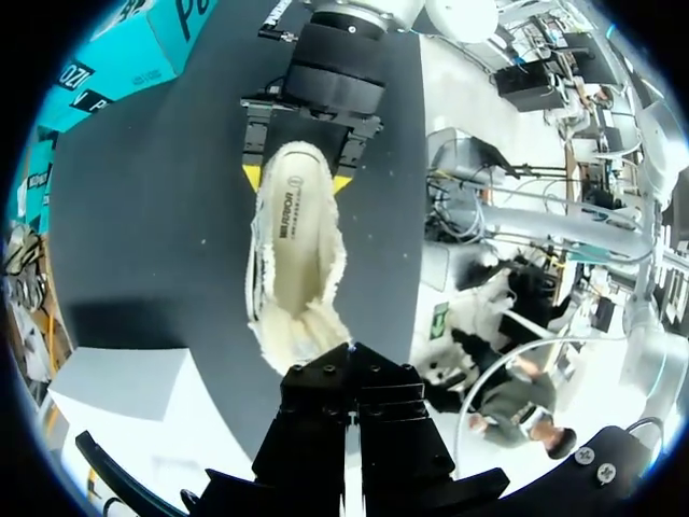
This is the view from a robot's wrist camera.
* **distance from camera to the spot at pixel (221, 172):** 22.3 centimetres.
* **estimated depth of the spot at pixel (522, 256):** 175.0 centimetres.
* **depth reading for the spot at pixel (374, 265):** 33.0 centimetres.
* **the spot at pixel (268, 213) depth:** 20.1 centimetres.
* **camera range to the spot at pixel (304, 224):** 25.4 centimetres.
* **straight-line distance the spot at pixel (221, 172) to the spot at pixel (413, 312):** 36.6 centimetres.
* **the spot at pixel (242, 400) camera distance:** 29.8 centimetres.
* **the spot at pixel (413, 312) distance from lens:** 38.5 centimetres.
